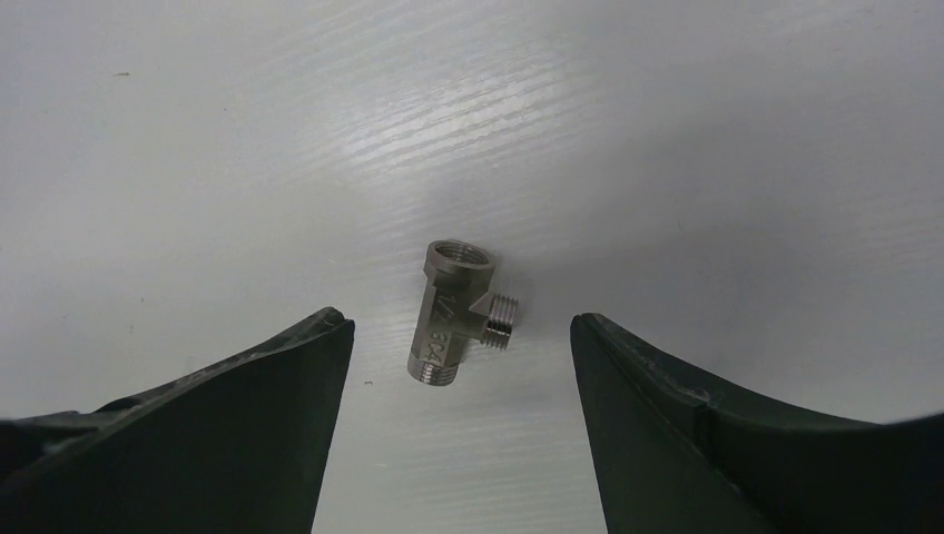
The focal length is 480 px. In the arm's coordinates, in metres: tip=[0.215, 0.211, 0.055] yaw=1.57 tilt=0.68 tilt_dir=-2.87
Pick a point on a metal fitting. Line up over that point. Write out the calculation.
Metal fitting: at (466, 312)
Going straight down, the gripper lands at: (478, 297)
Gap right in the image: about -0.004 m
Gap up in the image: about -0.006 m
Image right, in the arm's axes = (cos(yaw), sin(yaw)) = (cos(1.57), sin(1.57)) = (0.001, 1.000)
Image up, in the arm's axes = (-sin(yaw), cos(yaw)) = (-1.000, 0.001)
Move = gap right * image right + gap up * image up = -0.004 * (0.001, 1.000) + (-0.006) * (-1.000, 0.001) = (0.006, -0.004) m
Target = tip + move = (0.215, 0.211) + (0.006, -0.004) = (0.221, 0.207) m
Length of the move = sqrt(0.006^2 + (-0.004)^2) = 0.007 m
Lined up to begin with (within 0.02 m)? 0.007 < 0.02, so yes
